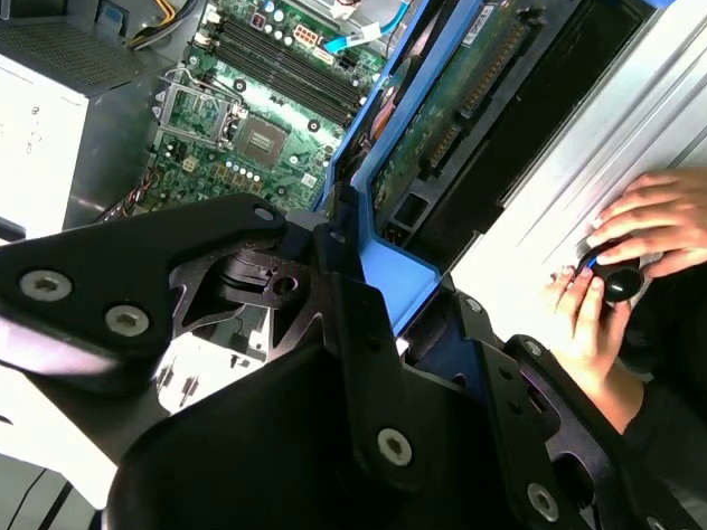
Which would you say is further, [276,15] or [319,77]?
[319,77]

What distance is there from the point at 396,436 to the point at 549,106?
89 millimetres

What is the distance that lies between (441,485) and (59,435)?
5.9cm

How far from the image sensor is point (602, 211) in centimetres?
46.6

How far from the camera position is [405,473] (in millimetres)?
63

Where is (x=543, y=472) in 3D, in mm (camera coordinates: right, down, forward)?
(33, 36, 76)

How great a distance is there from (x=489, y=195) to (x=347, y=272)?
48 millimetres

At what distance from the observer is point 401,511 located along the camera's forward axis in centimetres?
6.3

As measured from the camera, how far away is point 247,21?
1.204ft

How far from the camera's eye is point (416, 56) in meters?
0.178

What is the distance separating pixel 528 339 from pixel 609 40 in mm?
78

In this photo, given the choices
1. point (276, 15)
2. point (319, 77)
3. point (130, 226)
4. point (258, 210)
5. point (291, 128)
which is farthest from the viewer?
point (291, 128)

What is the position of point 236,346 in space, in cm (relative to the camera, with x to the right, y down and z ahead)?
(-9.6, 6.6, 36.2)

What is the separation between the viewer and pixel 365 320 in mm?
89

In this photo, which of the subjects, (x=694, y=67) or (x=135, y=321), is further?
(x=694, y=67)

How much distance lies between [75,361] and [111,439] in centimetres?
1.2

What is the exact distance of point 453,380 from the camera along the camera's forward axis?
0.107 m

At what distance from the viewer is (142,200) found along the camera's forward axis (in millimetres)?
451

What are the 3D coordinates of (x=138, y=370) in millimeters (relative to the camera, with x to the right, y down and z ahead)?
(-32, 16, 66)

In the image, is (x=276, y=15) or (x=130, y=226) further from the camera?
(x=276, y=15)

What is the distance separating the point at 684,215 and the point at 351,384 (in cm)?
47.0

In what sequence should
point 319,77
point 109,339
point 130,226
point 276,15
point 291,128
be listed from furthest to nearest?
point 291,128 > point 319,77 > point 276,15 > point 130,226 > point 109,339

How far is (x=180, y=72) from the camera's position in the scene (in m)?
0.386
